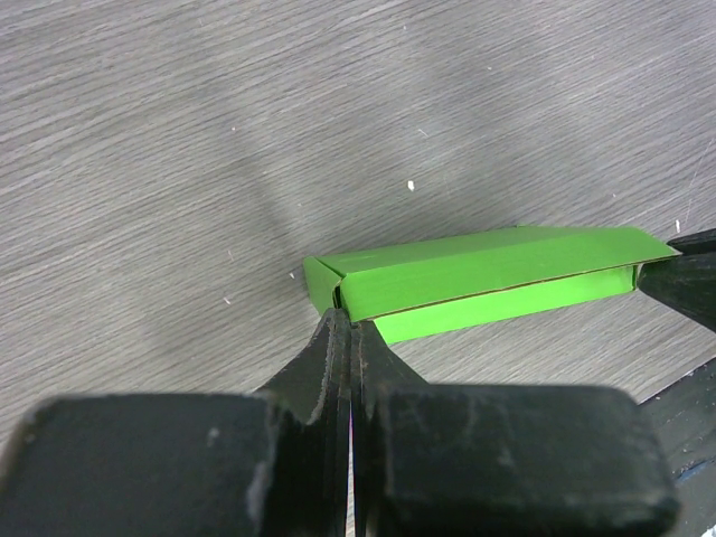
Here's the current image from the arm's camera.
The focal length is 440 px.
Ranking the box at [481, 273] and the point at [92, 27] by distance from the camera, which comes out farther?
point at [92, 27]
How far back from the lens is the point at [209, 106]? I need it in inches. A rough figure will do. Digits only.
8
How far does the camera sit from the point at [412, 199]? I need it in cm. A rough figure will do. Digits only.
24
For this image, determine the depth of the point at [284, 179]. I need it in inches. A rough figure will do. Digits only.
9
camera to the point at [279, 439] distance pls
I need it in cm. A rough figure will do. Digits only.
4
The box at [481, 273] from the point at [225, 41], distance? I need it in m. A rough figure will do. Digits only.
0.17
